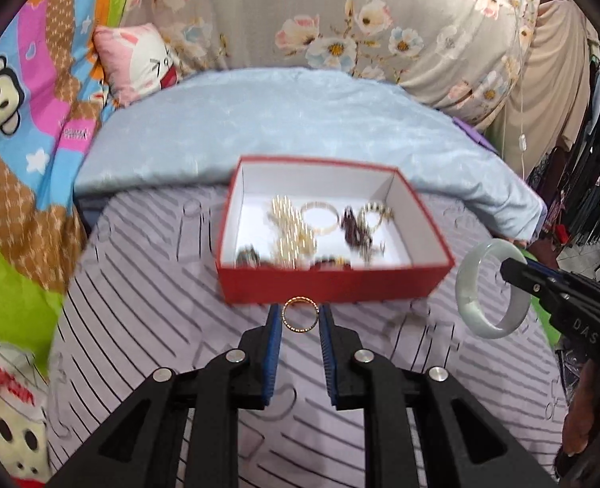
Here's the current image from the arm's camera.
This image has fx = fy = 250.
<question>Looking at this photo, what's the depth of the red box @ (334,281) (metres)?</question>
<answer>That's 0.208 metres.</answer>
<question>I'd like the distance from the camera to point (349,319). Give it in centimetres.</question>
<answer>23.5 centimetres, roughly.</answer>
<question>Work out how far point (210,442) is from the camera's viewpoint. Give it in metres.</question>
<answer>Close to 0.039 metres.</answer>
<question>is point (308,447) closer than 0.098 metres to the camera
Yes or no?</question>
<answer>No.</answer>
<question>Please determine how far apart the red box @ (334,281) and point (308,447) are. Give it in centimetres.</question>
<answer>Roughly 14.8 centimetres.</answer>
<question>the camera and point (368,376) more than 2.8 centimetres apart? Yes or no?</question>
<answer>Yes.</answer>
